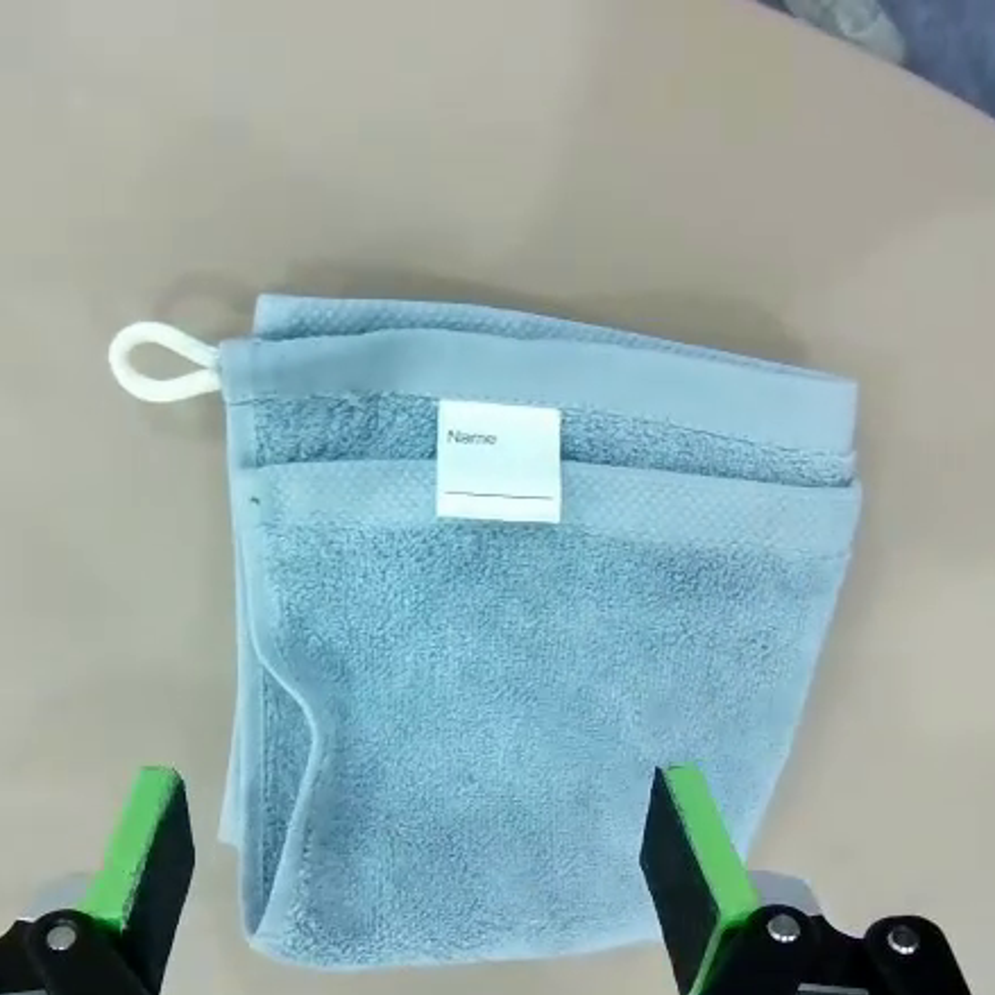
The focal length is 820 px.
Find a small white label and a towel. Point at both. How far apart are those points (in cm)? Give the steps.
Small white label: at (497, 454), depth ≈ 20.2 cm
Towel: at (468, 692), depth ≈ 22.1 cm
Offset across the image ≈ 6.2 cm
Depth offset = 22.1 - 20.2 = 1.9 cm
Straight-line distance = sqrt(offset across the image^2 + depth offset^2) = sqrt(6.2^2 + 1.9^2) = 6.5 cm
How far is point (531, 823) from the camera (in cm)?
23.2
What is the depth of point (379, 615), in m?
0.213
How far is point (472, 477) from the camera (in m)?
0.202
